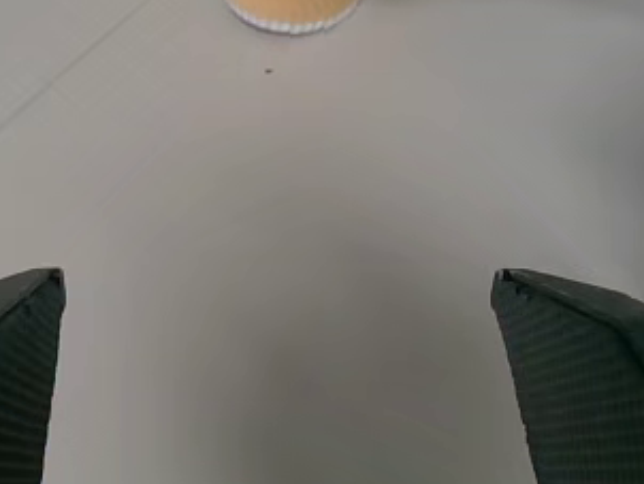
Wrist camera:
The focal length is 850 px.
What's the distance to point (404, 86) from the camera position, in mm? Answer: The camera is 308 millimetres from point (404, 86).
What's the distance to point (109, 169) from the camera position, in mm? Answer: The camera is 305 millimetres from point (109, 169).
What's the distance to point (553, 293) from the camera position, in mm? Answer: The camera is 95 millimetres from point (553, 293).
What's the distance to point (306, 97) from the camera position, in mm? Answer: The camera is 312 millimetres from point (306, 97).
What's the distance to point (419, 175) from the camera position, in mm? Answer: The camera is 284 millimetres from point (419, 175).
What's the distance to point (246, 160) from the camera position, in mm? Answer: The camera is 299 millimetres from point (246, 160).
